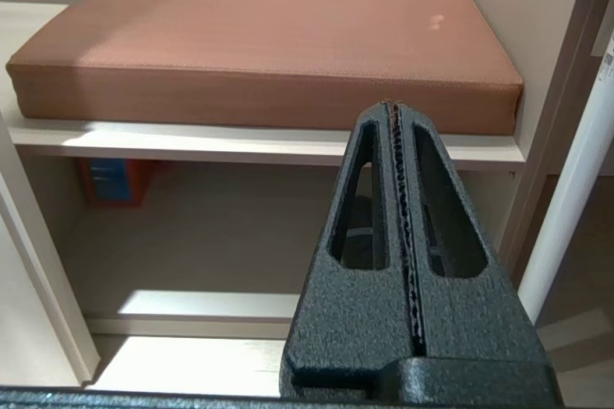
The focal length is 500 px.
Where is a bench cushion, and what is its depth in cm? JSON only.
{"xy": [266, 40], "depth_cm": 72.1}
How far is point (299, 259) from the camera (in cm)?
97.5
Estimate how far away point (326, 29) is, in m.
0.763
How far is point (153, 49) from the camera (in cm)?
68.0
